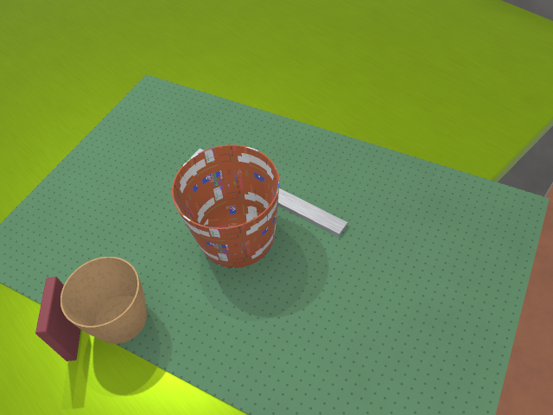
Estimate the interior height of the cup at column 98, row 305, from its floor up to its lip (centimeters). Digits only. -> 6.3
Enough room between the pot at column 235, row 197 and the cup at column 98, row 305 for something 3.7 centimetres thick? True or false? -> true
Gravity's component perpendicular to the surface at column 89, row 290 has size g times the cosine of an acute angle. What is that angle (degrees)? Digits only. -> 81
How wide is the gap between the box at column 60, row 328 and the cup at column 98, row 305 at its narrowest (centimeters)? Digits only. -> 0.4
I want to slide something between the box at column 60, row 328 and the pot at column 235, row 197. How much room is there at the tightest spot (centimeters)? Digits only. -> 13.0
